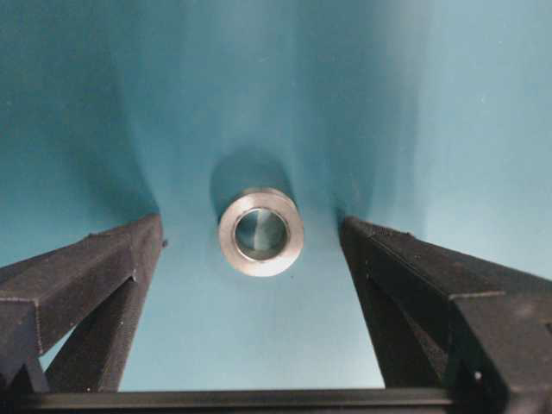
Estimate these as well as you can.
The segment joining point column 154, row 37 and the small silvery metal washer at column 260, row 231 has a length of 2.5 inches.
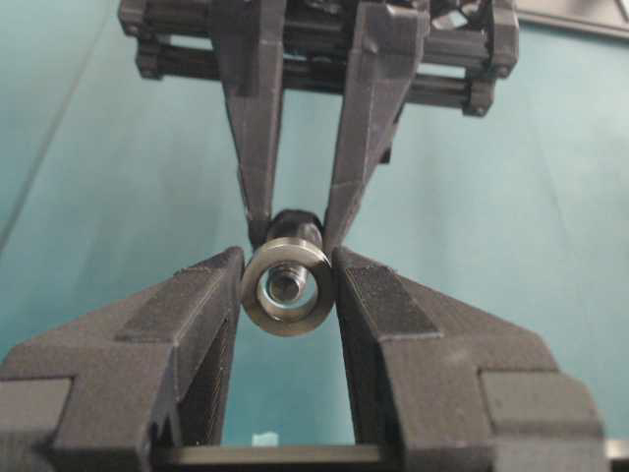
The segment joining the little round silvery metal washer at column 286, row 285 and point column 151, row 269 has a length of 6.5 inches.
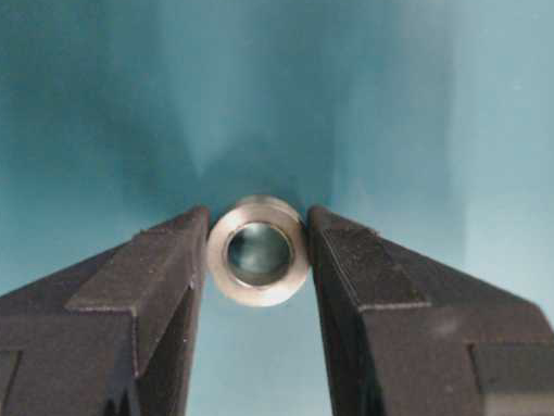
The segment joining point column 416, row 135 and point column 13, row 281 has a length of 4.1 inches.
